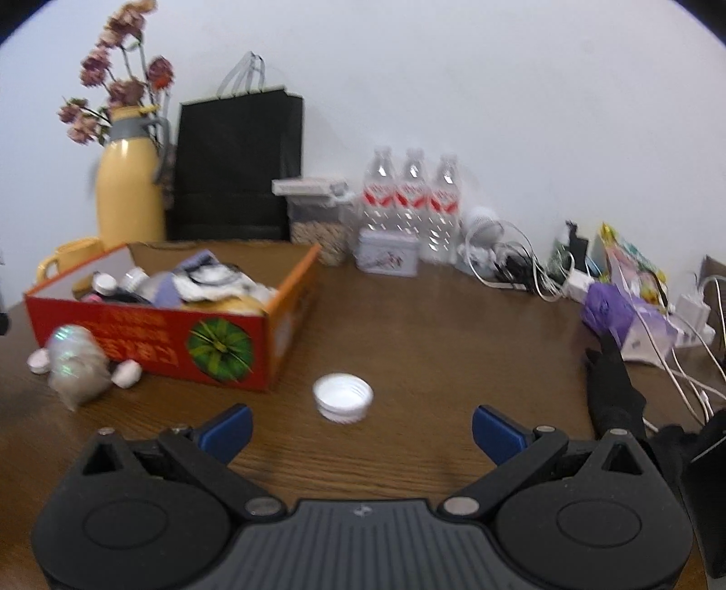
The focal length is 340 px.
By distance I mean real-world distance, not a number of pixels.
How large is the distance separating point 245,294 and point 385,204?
40.3 cm

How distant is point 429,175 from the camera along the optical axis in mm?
613

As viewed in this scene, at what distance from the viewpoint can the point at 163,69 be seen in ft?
1.302

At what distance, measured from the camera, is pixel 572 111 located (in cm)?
50.1

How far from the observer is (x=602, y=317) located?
1.277 ft

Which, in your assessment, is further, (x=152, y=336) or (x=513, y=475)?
(x=152, y=336)

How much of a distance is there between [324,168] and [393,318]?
40.5 cm

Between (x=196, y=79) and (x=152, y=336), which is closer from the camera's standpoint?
(x=152, y=336)

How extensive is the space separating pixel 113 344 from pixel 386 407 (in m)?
0.254

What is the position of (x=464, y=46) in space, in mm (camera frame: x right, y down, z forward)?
(203, -564, 481)

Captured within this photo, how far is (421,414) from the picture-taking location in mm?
256

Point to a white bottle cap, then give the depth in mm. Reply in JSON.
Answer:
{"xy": [343, 397], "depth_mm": 244}

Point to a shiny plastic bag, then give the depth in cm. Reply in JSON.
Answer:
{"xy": [78, 359], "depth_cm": 19.5}

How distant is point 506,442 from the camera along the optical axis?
0.338ft

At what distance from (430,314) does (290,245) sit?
0.204 metres

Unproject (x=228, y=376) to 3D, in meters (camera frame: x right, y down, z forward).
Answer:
(-0.109, 0.040, 0.255)

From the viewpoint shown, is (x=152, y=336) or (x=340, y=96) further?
(x=340, y=96)

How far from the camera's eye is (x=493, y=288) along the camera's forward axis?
22.00 inches

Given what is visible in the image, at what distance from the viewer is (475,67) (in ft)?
1.642
